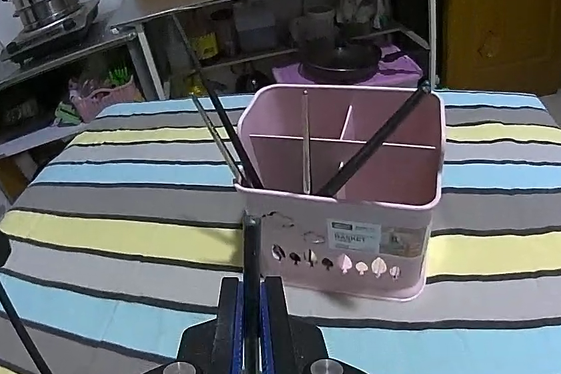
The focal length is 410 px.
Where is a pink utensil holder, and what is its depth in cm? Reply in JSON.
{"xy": [358, 241], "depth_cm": 28.7}
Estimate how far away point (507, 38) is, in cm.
145.1
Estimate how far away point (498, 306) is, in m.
0.276
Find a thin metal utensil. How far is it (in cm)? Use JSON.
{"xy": [307, 163], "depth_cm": 30.9}
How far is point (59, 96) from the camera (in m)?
1.381
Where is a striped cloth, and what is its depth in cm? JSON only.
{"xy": [533, 316], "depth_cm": 25.8}
